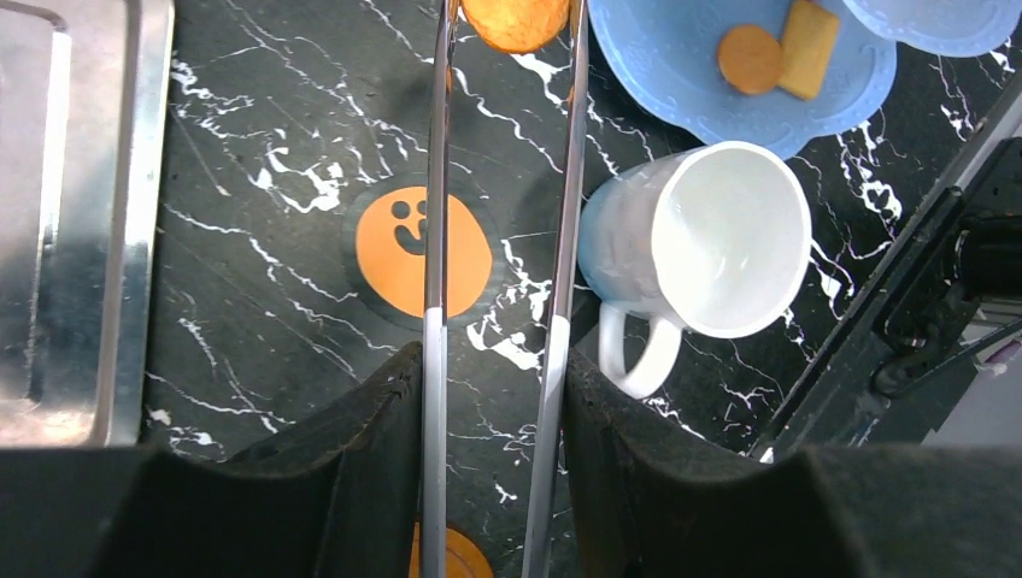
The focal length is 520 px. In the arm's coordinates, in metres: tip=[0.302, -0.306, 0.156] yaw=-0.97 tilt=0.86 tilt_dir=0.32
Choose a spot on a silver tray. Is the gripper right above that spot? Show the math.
Silver tray: pixel (83, 47)
Spot straight below the gripper: (417, 312)
Gap right in the picture ≈ -0.146 m
Gap up in the picture ≈ 0.122 m
Picture right, in the arm's axes = (cos(yaw), sin(yaw)) = (cos(-0.97), sin(-0.97)) = (0.565, -0.825)
Picture up, in the arm's axes = (-sin(yaw), cos(yaw)) = (0.825, 0.565)
Move = gap right × picture right + gap up × picture up = -0.146 × (0.565, -0.825) + 0.122 × (0.825, 0.565) = (0.018, 0.189) m
New position = tip + move = (0.302, -0.306) + (0.018, 0.189) = (0.320, -0.117) m
Length of the move = √(0.018² + 0.189²) = 0.190 m
Lined up (within 0.02 m)? 0.190 ≥ 0.02, so no
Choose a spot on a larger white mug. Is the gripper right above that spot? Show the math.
Larger white mug: pixel (697, 228)
Spot straight below the gripper: (417, 312)
Gap right in the picture ≈ 0.156 m
Gap up in the picture ≈ 0.047 m
Picture right, in the arm's axes = (cos(yaw), sin(yaw)) = (cos(-0.97), sin(-0.97)) = (0.565, -0.825)
Picture up, in the arm's axes = (-sin(yaw), cos(yaw)) = (0.825, 0.565)
Move = gap right × picture right + gap up × picture up = 0.156 × (0.565, -0.825) + 0.047 × (0.825, 0.565) = (0.127, -0.102) m
New position = tip + move = (0.302, -0.306) + (0.127, -0.102) = (0.429, -0.408) m
Length of the move = √(0.127² + (-0.102)²) = 0.163 m
Lined up (within 0.02 m)? 0.163 ≥ 0.02, so no
